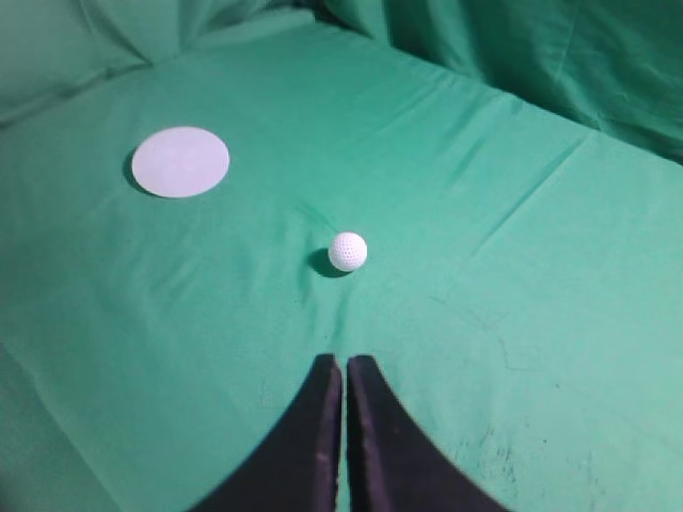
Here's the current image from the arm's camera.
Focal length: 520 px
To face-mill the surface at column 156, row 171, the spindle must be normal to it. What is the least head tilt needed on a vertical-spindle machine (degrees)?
5
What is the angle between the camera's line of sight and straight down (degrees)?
41
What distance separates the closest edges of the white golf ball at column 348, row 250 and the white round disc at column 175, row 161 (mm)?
204
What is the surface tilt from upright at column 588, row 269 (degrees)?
90
